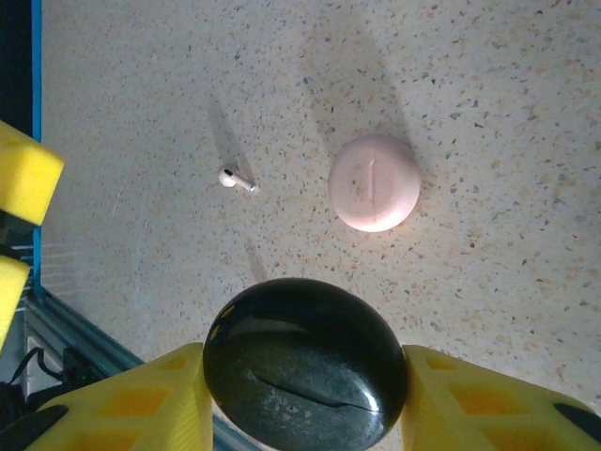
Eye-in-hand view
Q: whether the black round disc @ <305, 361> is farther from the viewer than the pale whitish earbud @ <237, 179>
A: No
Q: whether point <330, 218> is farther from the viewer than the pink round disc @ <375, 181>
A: Yes
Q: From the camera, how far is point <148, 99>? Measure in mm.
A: 351 mm or so.
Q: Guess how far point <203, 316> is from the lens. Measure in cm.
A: Roughly 30.5 cm.
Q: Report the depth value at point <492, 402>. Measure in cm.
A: It's about 7.0 cm away.
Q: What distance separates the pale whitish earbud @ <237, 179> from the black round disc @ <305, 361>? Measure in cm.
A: My estimate is 19.8 cm.
